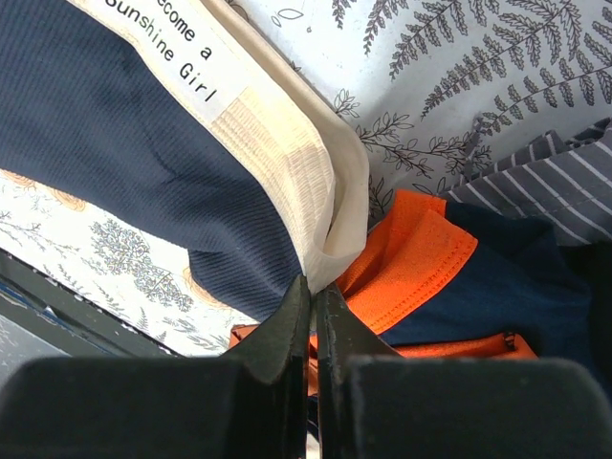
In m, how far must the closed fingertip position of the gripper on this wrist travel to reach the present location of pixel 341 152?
0.05

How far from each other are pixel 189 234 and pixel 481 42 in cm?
13.5

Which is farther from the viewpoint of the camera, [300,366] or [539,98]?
[539,98]

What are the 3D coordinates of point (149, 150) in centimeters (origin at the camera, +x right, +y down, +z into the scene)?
(-6.8, -3.4, 18.1)

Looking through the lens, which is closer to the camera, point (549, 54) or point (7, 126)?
point (549, 54)

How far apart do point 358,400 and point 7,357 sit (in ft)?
2.02

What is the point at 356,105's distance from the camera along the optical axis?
159mm

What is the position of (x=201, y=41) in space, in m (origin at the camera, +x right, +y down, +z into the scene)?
(-0.039, -0.070, 0.155)

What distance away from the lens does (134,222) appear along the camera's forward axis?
20.5 centimetres

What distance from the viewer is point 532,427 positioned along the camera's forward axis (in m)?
0.03

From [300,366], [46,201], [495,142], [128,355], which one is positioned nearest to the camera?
[300,366]

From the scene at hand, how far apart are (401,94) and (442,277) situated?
0.07m

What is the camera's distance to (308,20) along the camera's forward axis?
14.7 cm

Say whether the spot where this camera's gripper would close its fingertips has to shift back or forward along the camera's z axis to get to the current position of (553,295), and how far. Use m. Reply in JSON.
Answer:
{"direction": "back", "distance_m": 0.021}

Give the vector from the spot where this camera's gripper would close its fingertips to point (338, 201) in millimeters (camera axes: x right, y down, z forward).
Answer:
(9, -30, 1)

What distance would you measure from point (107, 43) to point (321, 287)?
12.9 cm

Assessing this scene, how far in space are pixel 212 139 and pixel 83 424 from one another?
0.501ft

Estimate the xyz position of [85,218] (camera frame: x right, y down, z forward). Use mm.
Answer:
(-143, -7, 271)

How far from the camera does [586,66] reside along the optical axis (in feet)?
0.41

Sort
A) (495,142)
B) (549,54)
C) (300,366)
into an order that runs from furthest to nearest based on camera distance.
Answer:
1. (495,142)
2. (549,54)
3. (300,366)

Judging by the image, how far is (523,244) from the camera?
0.13 meters

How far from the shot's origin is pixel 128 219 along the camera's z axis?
0.21 m

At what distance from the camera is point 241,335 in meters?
0.28

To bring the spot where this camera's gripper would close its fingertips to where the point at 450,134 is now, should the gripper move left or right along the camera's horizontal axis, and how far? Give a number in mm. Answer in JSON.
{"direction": "right", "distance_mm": 51}

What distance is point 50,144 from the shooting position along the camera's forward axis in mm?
198

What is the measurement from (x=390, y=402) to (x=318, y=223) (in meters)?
0.11

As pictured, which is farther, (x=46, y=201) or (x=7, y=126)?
(x=46, y=201)
